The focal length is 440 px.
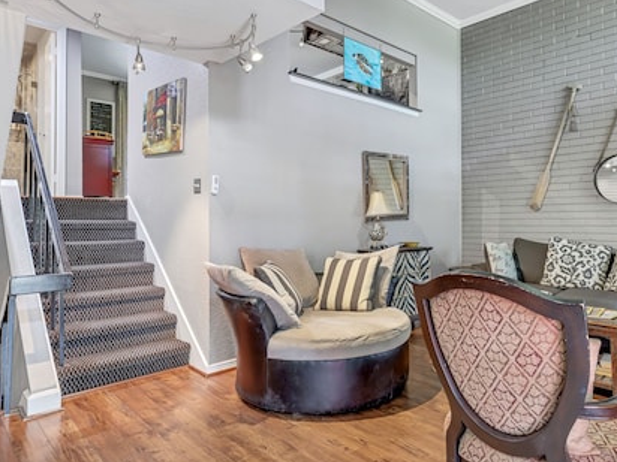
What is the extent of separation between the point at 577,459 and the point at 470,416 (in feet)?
1.00

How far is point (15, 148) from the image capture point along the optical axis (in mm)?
5858

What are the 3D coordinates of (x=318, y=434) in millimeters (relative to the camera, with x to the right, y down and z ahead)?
(62, 1084, 2358)

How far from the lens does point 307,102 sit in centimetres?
395

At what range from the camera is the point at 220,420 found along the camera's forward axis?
2602mm

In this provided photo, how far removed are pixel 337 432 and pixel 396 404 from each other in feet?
1.63

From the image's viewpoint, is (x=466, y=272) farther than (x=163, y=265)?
No

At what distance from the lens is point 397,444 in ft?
7.19

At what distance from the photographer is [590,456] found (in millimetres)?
1122

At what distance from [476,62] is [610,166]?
2.09 metres

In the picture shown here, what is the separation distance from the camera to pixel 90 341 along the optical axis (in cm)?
346

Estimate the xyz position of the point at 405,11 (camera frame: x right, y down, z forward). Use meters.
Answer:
(1.08, -2.41, 4.81)

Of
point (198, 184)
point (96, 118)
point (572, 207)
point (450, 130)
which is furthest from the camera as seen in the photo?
point (96, 118)

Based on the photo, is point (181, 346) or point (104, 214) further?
point (104, 214)

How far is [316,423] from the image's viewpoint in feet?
8.13

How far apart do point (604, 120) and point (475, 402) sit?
4.20 meters

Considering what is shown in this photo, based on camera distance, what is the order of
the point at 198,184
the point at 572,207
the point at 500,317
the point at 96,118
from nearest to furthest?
the point at 500,317, the point at 198,184, the point at 572,207, the point at 96,118

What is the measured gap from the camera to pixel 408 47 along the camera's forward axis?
4821mm

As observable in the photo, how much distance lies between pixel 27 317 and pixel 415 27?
14.8ft

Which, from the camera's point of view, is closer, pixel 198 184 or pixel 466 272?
pixel 466 272

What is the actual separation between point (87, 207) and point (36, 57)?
3031 mm

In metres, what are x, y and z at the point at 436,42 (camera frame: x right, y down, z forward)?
(1.54, -2.25, 5.19)

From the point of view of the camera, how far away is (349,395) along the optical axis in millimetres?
2547
